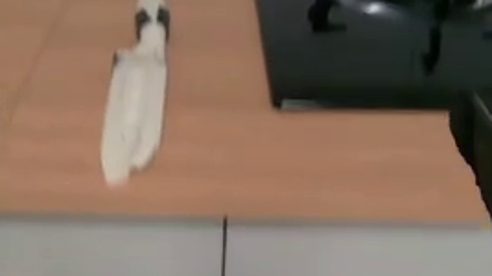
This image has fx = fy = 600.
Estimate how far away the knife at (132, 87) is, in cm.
44.7
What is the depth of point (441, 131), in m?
0.42
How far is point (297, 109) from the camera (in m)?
0.44
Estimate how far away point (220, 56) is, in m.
0.49
